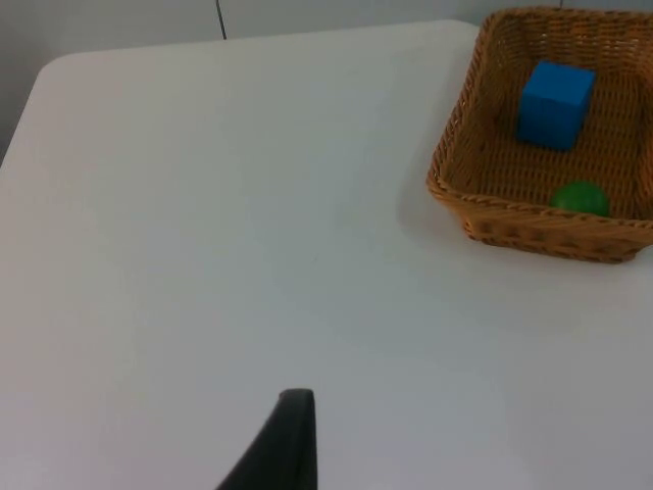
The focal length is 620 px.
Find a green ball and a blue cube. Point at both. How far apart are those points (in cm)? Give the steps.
Green ball: at (582, 196), depth ≈ 47.5 cm
Blue cube: at (554, 104), depth ≈ 53.1 cm
Difference in the image plane ≈ 8.3 cm
Depth difference = 53.1 − 47.5 = 5.6 cm
Total distance = √(difference in the image plane² + depth difference²) = √(8.3² + 5.6²) = 10.0 cm
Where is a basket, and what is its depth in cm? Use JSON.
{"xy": [497, 181], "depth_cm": 55.1}
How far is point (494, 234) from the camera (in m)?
0.501
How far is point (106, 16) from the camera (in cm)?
72.0
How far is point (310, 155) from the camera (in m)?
0.608
